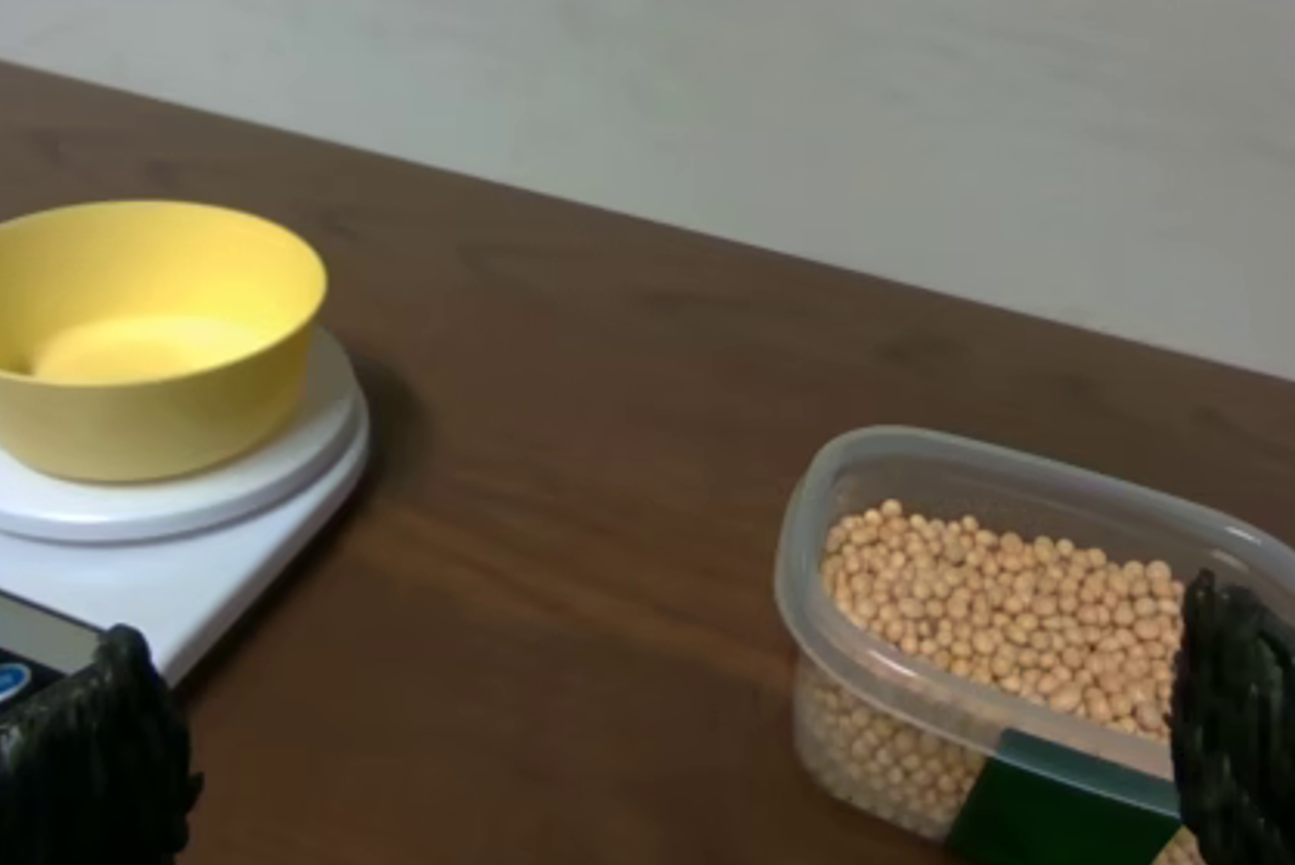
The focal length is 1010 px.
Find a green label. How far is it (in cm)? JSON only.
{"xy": [1070, 816], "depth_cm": 23.6}
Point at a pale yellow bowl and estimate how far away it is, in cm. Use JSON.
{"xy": [113, 317], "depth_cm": 36.3}
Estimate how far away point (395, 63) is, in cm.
64.2
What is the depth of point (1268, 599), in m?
0.300
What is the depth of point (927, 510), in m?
0.329
